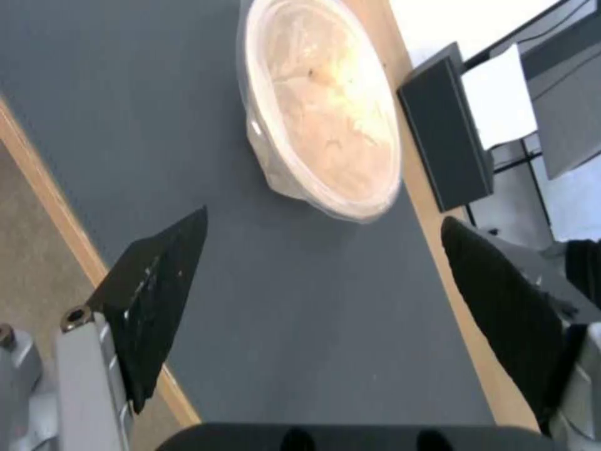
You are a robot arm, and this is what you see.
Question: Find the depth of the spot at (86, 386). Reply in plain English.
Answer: It's 6.1cm away.

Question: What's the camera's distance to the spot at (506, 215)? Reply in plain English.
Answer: The depth is 258.2cm.

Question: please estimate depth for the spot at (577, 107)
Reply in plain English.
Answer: 138.4cm from the camera.

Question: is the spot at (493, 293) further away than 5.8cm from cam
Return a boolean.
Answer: True

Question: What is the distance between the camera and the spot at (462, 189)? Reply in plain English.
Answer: It's about 54.7cm away.

